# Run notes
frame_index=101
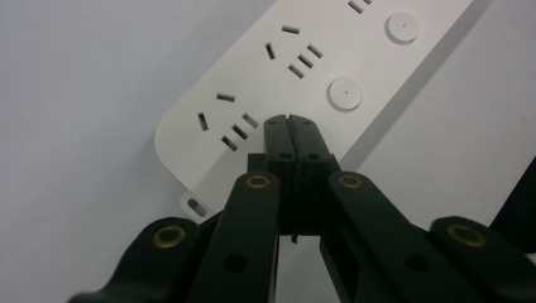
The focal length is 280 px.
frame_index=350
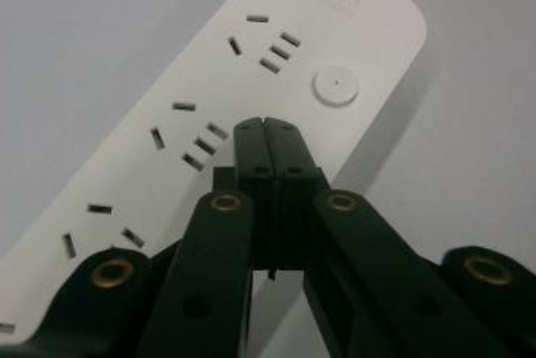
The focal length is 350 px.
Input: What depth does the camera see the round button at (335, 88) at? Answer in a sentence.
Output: The camera is separated from the round button at (335, 88) by 0.114 m.
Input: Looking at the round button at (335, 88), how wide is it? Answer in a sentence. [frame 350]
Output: The true width of the round button at (335, 88) is 0.015 m.
